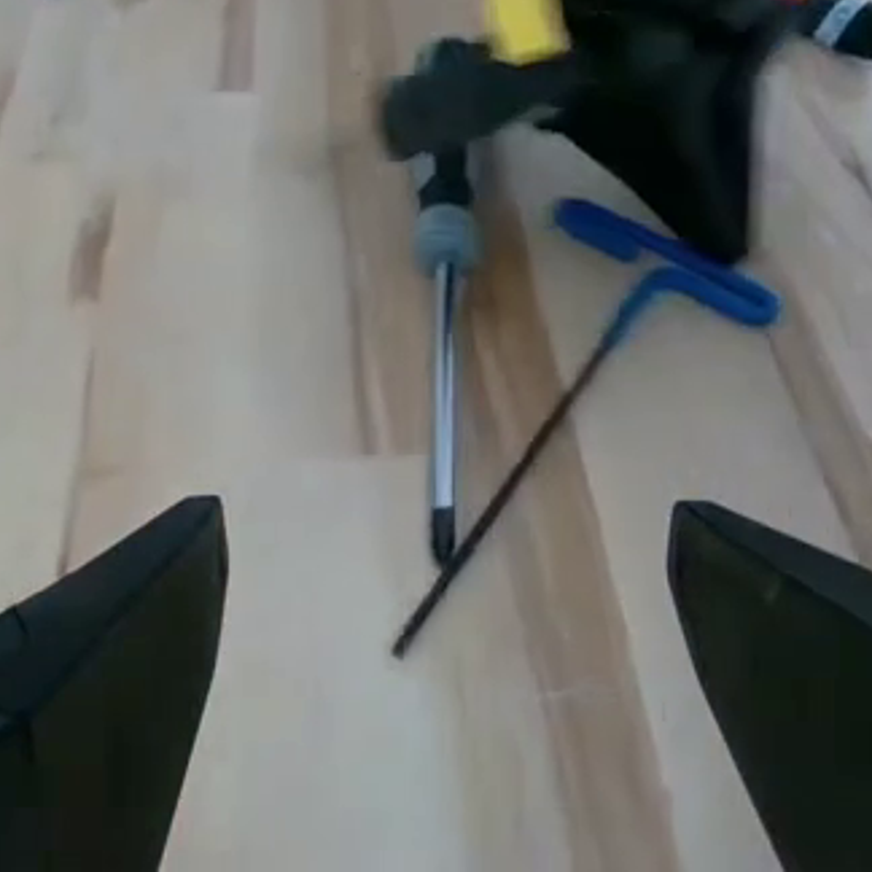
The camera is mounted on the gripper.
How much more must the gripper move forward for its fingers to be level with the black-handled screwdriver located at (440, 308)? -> I'd say 6.4 inches.
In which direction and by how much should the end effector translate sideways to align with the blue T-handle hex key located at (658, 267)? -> For the blue T-handle hex key located at (658, 267): 3.3 inches right.
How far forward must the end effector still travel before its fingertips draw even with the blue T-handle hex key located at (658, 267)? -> Looks like 7.4 inches.
